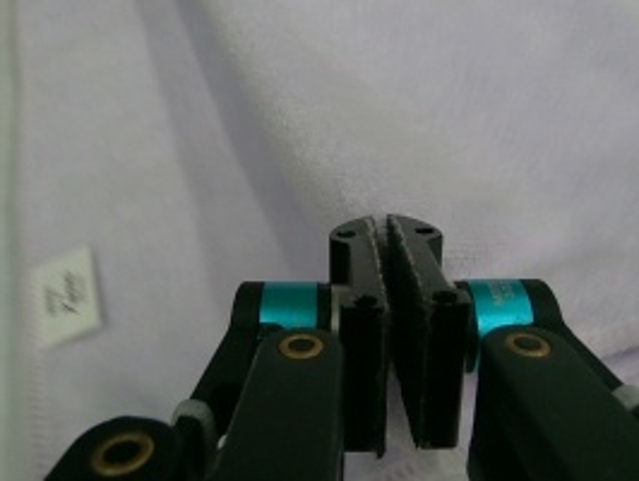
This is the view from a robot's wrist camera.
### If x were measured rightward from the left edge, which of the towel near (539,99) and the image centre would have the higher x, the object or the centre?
the object

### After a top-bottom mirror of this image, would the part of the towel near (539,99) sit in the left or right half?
right

